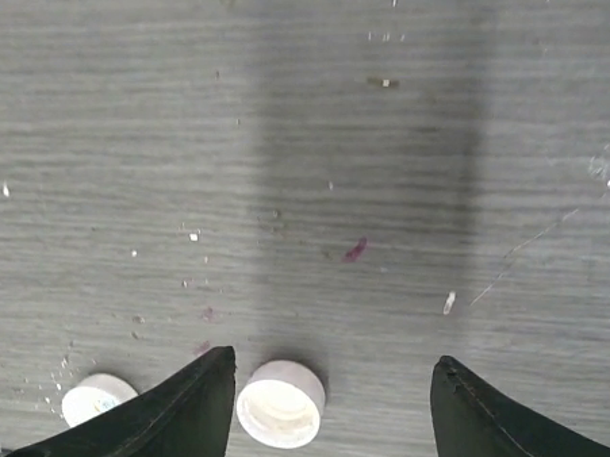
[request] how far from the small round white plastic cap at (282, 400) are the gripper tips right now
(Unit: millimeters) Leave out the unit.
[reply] 46
